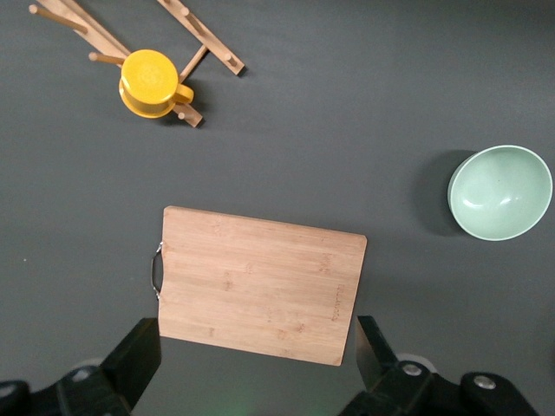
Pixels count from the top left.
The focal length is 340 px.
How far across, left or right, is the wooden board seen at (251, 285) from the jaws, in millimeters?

38 millimeters to the left

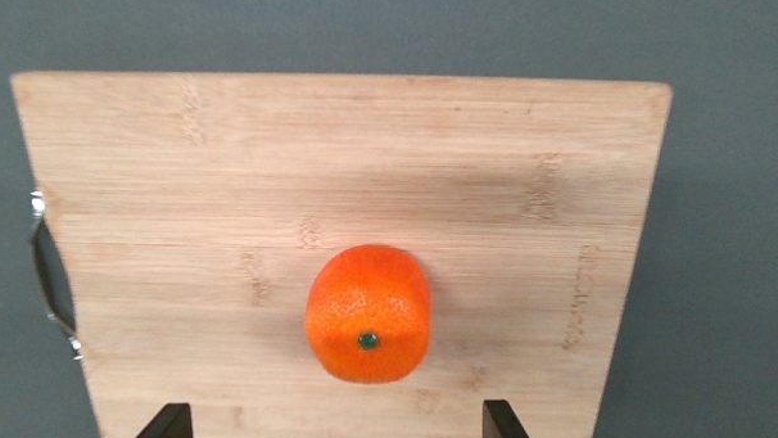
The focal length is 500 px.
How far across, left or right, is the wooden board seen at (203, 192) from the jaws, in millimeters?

81 millimeters to the left

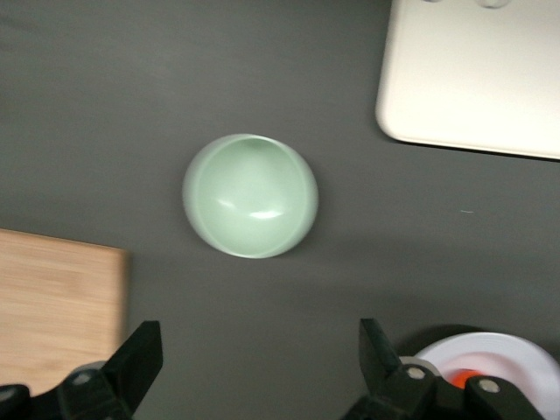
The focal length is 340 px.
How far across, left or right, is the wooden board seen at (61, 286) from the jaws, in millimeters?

280 millimeters to the left

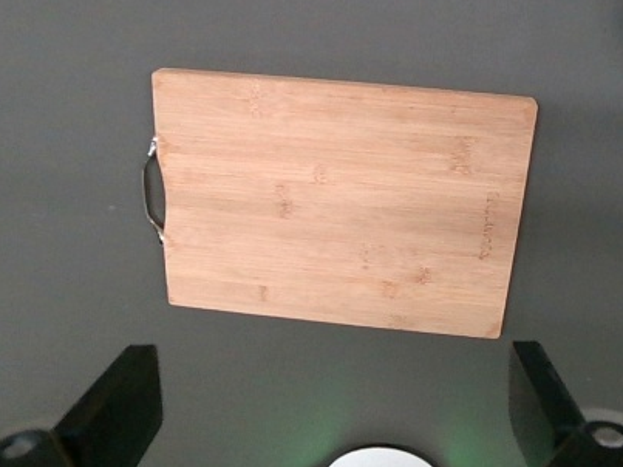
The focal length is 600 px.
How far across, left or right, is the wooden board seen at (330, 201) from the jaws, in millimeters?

30 millimeters to the left

